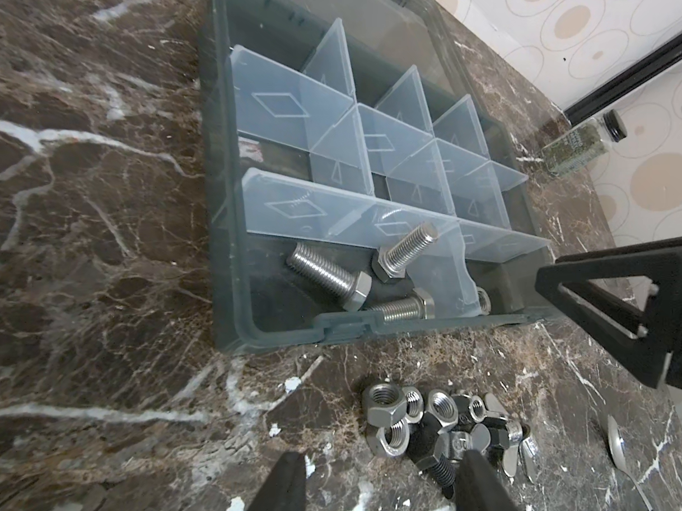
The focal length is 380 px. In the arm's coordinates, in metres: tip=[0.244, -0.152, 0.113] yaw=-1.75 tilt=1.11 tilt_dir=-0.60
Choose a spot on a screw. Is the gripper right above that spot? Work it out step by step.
Screw: at (347, 286)
Going straight down, the gripper lands at: (217, 478)
Offset right in the picture ~ 0.050 m
Offset up in the picture ~ 0.093 m
Picture right, in the arm's axes = (cos(yaw), sin(yaw)) = (cos(-1.75), sin(-1.75)) = (-0.178, -0.984)
Picture up, in the arm's axes = (-sin(yaw), cos(yaw)) = (0.984, -0.178)
Move = offset right * picture right + offset up * picture up = 0.050 * (-0.178, -0.984) + 0.093 * (0.984, -0.178) = (0.083, -0.066) m
Goal = tip + move = (0.244, -0.152) + (0.083, -0.066) = (0.327, -0.218) m
Length of the move = sqrt(0.083**2 + (-0.066)**2) = 0.106 m
Lined up (within 0.02 m)? 0.106 >= 0.02, so no
